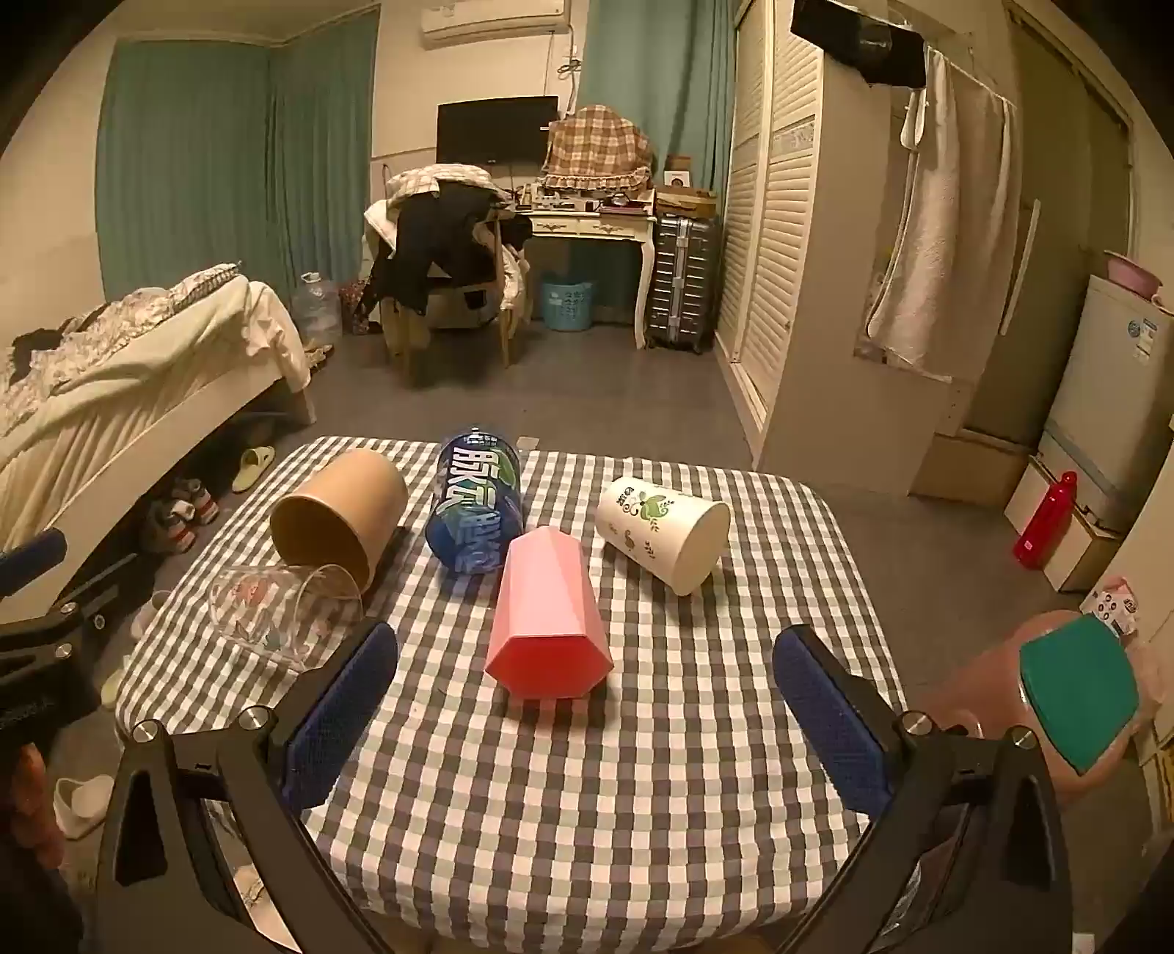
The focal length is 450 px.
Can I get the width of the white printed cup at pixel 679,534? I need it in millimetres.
Around 58 millimetres, I'd say.
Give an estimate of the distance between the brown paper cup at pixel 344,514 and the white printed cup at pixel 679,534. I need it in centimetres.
It's about 21.3 centimetres.
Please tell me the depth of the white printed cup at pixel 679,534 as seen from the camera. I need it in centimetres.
28.3 centimetres or so.
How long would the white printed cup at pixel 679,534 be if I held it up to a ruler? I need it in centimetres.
I'd put the white printed cup at pixel 679,534 at 9.6 centimetres.
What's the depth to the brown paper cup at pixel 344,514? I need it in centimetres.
Roughly 25.5 centimetres.
